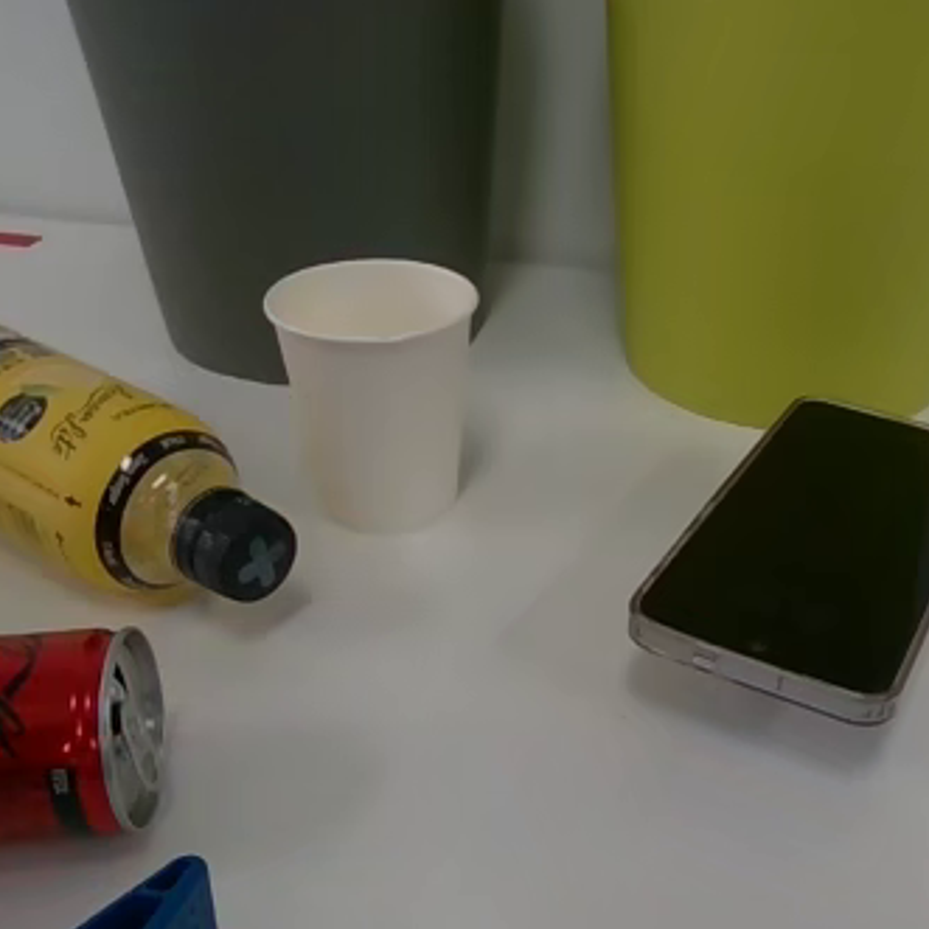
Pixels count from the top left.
Where along the depth axis is the white paper cup at (374,377), counting from the camera? Reply in plain English.
Roughly 36.1cm from the viewpoint.
Would a ruler show the white paper cup at (374,377) as wider than 7cm? Yes or no?
No.
Determine the length of the white paper cup at (374,377). Reply in plain English.
I'd put the white paper cup at (374,377) at 10.0cm.
Work out which of the yellow plastic bottle at (85,472) and the red can at (49,733) is closer to the camera. Reply in plain English.
Looks like the red can.
